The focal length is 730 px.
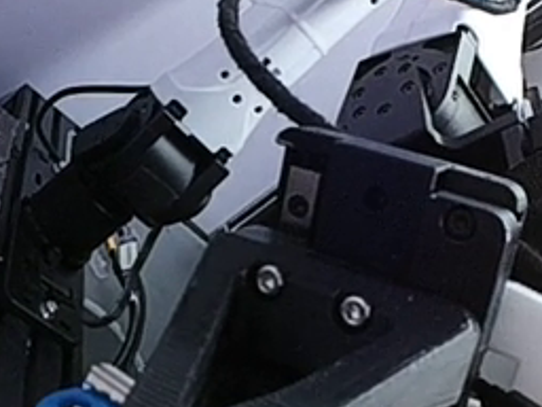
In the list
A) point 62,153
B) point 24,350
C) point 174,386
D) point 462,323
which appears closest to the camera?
point 174,386

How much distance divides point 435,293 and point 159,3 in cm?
57.4

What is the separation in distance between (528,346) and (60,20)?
0.594 m

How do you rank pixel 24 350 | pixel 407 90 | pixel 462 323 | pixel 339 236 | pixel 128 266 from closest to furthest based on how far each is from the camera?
pixel 462 323 → pixel 339 236 → pixel 407 90 → pixel 24 350 → pixel 128 266

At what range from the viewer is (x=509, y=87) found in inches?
12.60

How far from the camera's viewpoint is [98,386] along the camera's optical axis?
0.133 m

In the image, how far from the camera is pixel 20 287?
457mm

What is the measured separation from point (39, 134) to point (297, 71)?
0.261 m

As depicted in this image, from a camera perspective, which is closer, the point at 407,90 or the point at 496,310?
the point at 496,310

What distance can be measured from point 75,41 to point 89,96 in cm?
6.2

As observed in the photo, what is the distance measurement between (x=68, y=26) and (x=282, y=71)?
0.293 m

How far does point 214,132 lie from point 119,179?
0.230 feet

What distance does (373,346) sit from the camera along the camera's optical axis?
13.7 centimetres

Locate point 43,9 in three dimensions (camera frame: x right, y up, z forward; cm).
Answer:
(-20.9, 18.7, 64.9)

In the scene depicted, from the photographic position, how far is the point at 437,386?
143mm

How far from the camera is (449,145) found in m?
0.264

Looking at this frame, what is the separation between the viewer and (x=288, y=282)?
15.7 cm

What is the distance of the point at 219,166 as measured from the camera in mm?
486

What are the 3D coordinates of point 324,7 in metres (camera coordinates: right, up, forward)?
(0.037, 0.126, 0.460)

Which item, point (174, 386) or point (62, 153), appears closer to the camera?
point (174, 386)

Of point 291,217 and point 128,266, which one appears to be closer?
point 291,217

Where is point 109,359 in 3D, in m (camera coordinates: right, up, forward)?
(-0.117, -0.112, 0.509)

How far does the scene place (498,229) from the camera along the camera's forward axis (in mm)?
150
